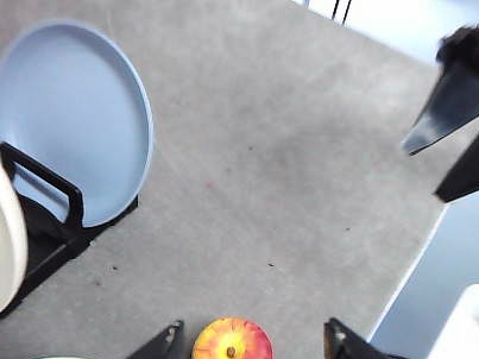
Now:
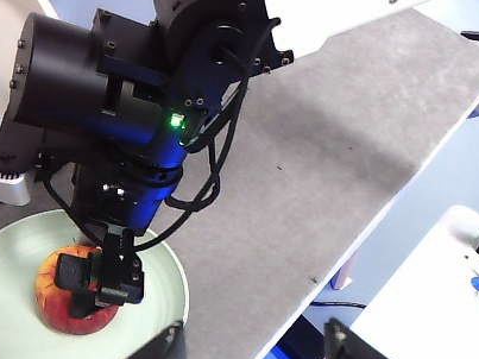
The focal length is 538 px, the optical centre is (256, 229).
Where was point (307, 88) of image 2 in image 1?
[293, 160]
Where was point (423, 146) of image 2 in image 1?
[427, 216]
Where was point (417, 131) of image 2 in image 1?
[419, 197]
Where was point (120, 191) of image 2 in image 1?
out of view
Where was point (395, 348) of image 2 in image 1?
out of view
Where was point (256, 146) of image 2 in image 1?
[242, 241]
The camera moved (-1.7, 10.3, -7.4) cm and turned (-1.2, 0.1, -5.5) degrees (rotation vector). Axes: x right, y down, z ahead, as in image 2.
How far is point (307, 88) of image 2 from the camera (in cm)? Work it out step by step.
Same point in image 1: (293, 160)
Lens distortion: small
Corrected for the turn = (293, 160) rotated by (1.2, -0.1, 5.5) degrees = (299, 152)
Shift in y = 152 - 88 = 64 px
Pixels from centre = 152 - 229 = -77 px
Depth = (focal length * move down - pixels from centre * move ahead) / shift = (538 * 10.3 - (-77) * (-7.4)) / 64 = (5541.4 - 569.8) / 64 = 4971.6 / 64 = 77.7 cm
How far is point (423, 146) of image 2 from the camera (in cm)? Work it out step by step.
Same point in image 1: (427, 216)
Lens distortion: small
Corrected for the turn = (427, 216) rotated by (1.2, -0.1, 5.5) degrees = (427, 221)
Shift in y = 221 - 146 = 75 px
Pixels from centre = 221 - 229 = -8 px
Depth = (focal length * move down - pixels from centre * move ahead) / shift = (538 * 10.3 - (-8) * (-7.4)) / 75 = (5541.4 - 59.2) / 75 = 5482.2 / 75 = 73.1 cm
